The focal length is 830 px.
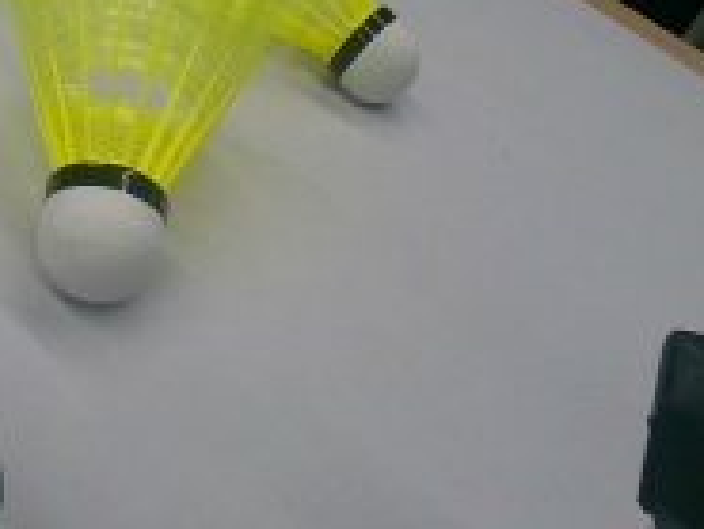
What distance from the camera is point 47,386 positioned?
0.513 feet

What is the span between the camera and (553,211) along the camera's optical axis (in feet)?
0.905

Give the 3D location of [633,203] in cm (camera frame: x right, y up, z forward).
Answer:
(9.5, 2.0, 30.0)

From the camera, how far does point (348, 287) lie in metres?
0.211

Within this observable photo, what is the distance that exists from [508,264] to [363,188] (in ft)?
0.154

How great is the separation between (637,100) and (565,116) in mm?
53

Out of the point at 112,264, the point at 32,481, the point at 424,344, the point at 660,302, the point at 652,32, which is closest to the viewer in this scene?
the point at 32,481

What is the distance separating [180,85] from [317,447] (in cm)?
8.3

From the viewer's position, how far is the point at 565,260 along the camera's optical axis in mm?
258

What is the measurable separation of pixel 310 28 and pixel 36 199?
114 millimetres

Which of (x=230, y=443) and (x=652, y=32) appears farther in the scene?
(x=652, y=32)

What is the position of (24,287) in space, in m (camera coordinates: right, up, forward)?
(-0.071, -0.005, 0.172)

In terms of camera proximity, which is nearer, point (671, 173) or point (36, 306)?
point (36, 306)

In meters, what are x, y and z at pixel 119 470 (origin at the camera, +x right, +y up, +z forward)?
(-0.044, -0.039, 0.149)

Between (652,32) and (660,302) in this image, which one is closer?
(660,302)

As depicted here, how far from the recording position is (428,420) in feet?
0.621

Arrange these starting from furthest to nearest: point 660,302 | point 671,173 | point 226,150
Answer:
point 671,173 → point 660,302 → point 226,150

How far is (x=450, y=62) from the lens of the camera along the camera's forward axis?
1.075 feet

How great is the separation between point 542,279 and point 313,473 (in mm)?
107

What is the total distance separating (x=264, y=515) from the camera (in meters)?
0.155

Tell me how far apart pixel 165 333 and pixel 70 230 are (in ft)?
0.107

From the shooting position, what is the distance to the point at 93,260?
160 mm

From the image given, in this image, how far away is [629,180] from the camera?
31.0 cm
